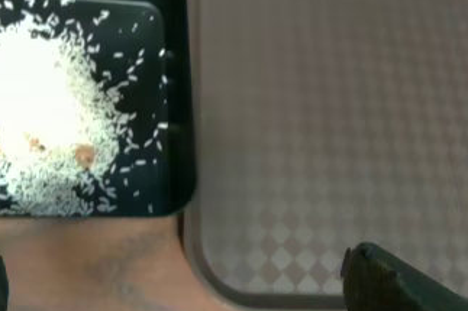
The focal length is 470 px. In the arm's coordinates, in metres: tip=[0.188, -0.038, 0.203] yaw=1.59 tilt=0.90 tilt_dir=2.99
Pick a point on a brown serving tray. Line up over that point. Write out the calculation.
Brown serving tray: pixel (368, 126)
Going straight down, the gripper lands at: (96, 300)
Error right in the picture: about 0.202 m
Error up in the picture: about 0.128 m
Picture right, in the arm's axes = (cos(yaw), sin(yaw)) = (cos(1.59), sin(1.59)) = (-0.019, 1.000)
Picture up, in the arm's axes = (-sin(yaw), cos(yaw)) = (-1.000, -0.019)
Move = error right * picture right + error up * picture up = 0.202 * (-0.019, 1.000) + 0.128 * (-1.000, -0.019) = (-0.132, 0.200) m
Goal = tip + move = (0.188, -0.038) + (-0.132, 0.200) = (0.056, 0.162) m
Length of the move = sqrt((-0.132)^2 + 0.200^2) = 0.240 m
Lined up before moving (within 0.02 m)? 0.240 >= 0.02, so no
